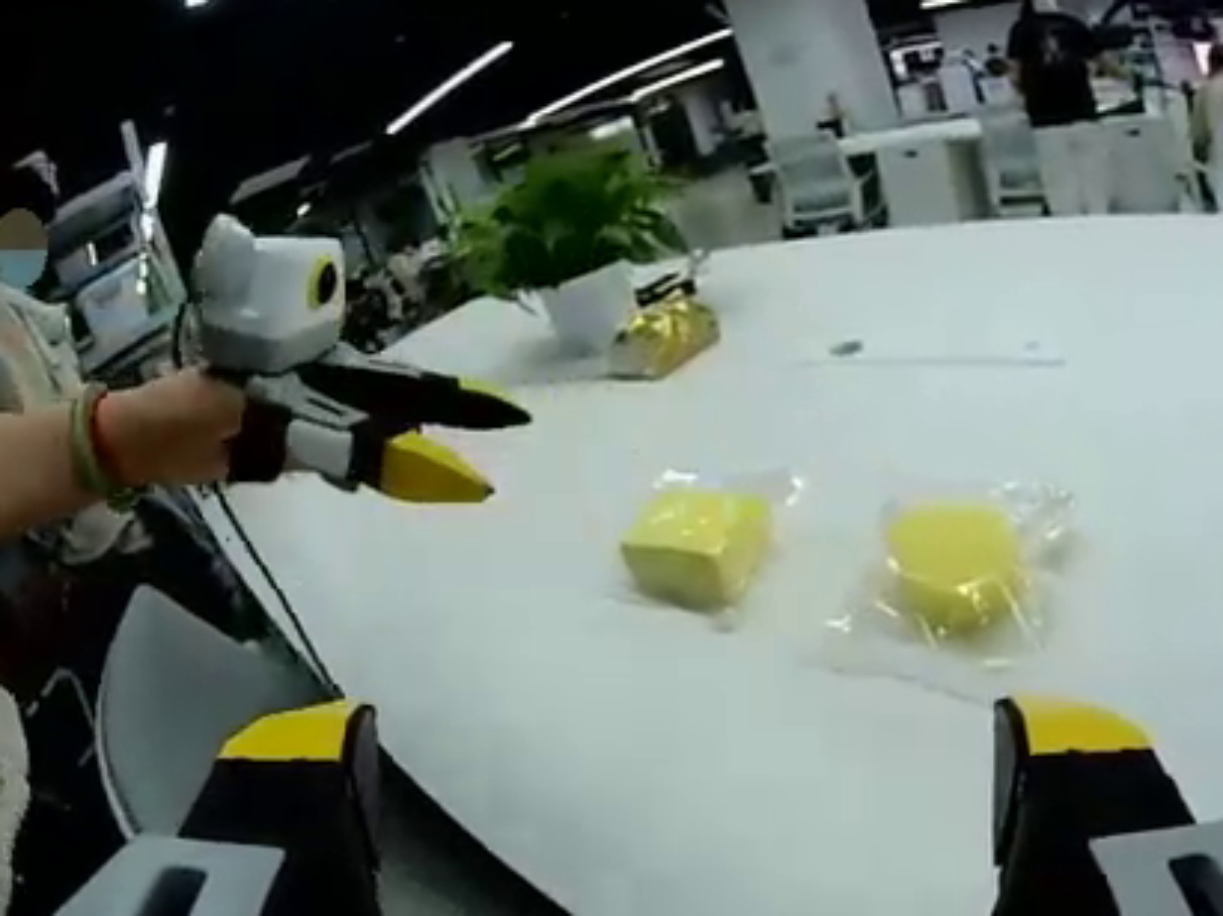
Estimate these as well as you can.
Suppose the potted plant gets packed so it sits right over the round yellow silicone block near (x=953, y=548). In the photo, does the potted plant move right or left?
right
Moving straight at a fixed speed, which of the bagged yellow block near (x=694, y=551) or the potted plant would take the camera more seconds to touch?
the potted plant
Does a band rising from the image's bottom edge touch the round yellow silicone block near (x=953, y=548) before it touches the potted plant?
yes
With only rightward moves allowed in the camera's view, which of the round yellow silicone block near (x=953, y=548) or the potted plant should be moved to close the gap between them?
the potted plant
